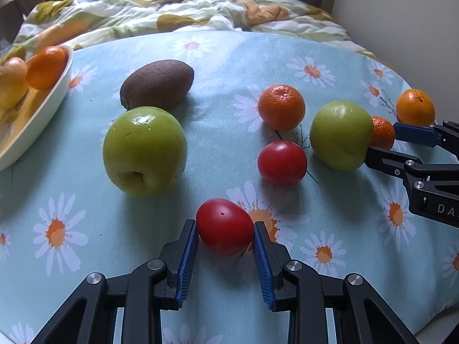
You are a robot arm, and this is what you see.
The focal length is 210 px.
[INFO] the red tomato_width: 0.034 m
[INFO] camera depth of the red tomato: 0.104 m
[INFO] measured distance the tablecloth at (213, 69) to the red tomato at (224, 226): 0.164 m
